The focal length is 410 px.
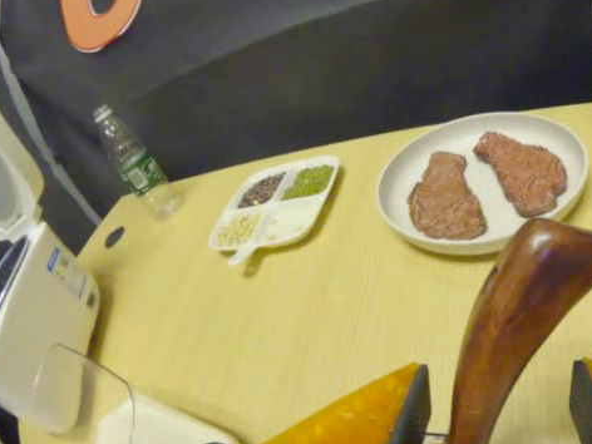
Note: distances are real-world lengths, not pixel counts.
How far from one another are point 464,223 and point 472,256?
0.111 feet

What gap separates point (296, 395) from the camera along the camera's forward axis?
284 millimetres

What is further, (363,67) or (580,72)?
(363,67)

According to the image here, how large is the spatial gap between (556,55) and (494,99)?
121 millimetres

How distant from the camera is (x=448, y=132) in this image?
1.362 feet

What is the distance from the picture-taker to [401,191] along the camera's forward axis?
1.286 ft

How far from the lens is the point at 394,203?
37.6cm

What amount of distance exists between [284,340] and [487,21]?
0.510 metres

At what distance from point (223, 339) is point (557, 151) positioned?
38.6 centimetres

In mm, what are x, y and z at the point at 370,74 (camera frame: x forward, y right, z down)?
(575, 98, -253)

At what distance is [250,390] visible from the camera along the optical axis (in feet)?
1.022

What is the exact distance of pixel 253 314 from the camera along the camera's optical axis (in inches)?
14.90

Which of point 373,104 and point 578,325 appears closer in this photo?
point 578,325

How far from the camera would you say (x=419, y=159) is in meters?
0.418

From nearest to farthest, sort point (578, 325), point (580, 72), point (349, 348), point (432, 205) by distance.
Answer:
point (578, 325)
point (349, 348)
point (432, 205)
point (580, 72)

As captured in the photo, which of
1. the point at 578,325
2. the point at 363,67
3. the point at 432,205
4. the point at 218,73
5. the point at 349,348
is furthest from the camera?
the point at 218,73

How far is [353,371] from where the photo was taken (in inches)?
10.82

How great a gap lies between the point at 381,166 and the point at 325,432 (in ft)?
1.327

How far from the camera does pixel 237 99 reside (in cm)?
69.4

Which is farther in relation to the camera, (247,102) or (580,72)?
(247,102)

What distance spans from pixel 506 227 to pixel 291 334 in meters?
0.208

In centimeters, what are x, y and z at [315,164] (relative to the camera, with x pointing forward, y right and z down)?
(52.8, 2.4, -8.3)

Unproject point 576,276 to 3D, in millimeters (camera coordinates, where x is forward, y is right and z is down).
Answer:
(76, 64, 15)
